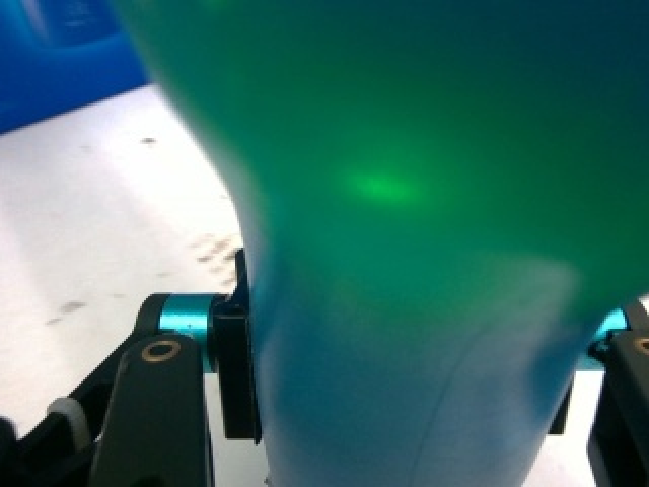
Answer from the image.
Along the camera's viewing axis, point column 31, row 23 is 29.7 centimeters out.
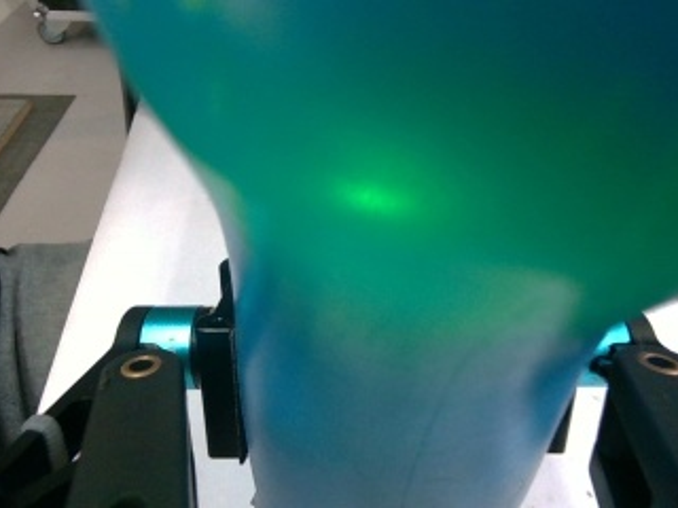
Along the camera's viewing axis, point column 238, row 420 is 8.5 centimeters out.
